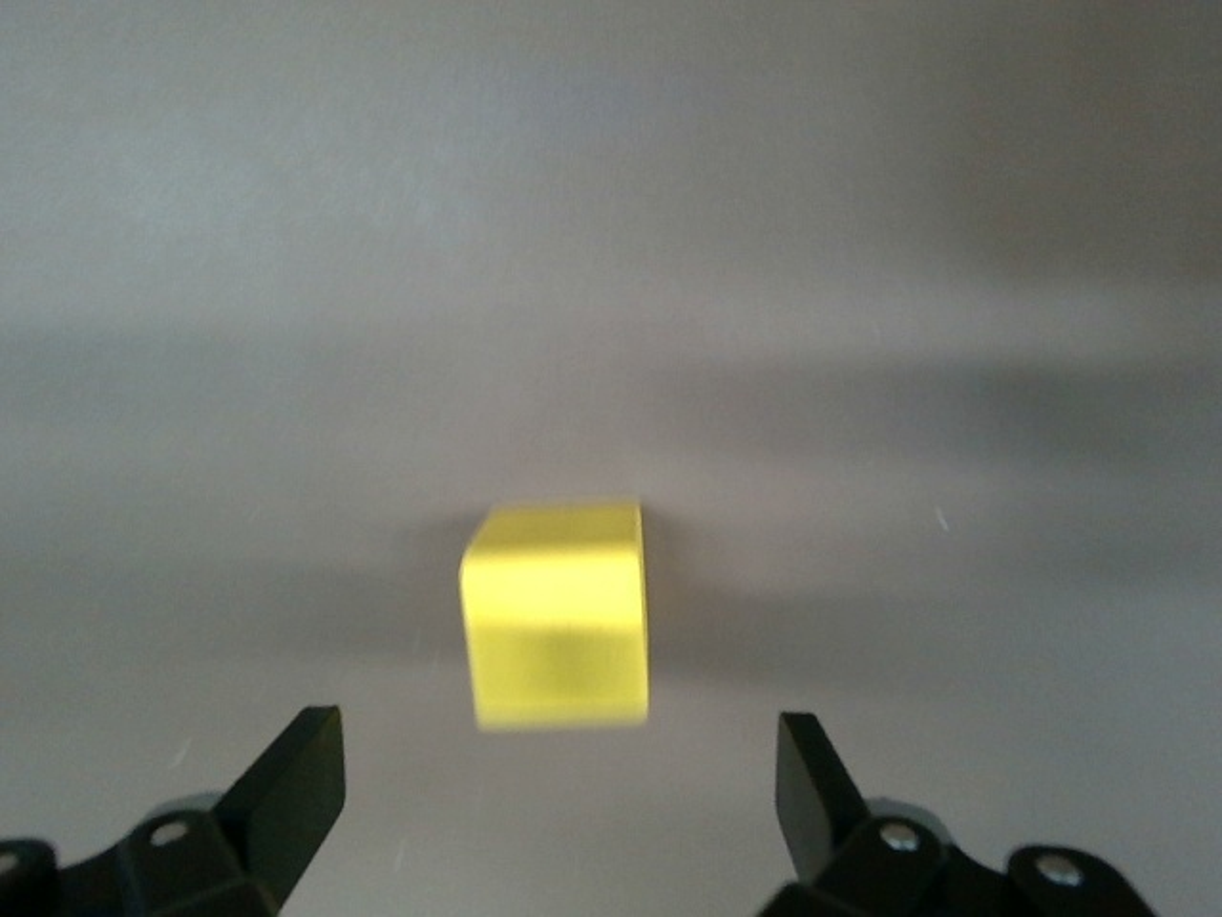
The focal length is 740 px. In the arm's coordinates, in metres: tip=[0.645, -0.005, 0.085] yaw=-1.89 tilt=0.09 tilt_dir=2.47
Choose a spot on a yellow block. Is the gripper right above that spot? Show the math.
Yellow block: at (554, 614)
Going straight down, the gripper lands at: (580, 647)
Offset right in the picture ≈ -0.006 m
Offset up in the picture ≈ 0.010 m
Picture right, in the arm's axes = (cos(yaw), sin(yaw)) = (cos(-1.89), sin(-1.89)) = (-0.314, -0.949)
Picture up, in the arm's axes = (-sin(yaw), cos(yaw)) = (0.949, -0.314)
Move = offset right × picture right + offset up × picture up = -0.006 × (-0.314, -0.949) + 0.010 × (0.949, -0.314) = (0.011, 0.003) m
Target = tip + move = (0.645, -0.005) + (0.011, 0.003) = (0.656, -0.002) m
Distance to move = √(0.011² + 0.003²) = 0.011 m
Lined up (within 0.02 m)? 0.011 < 0.02, so yes
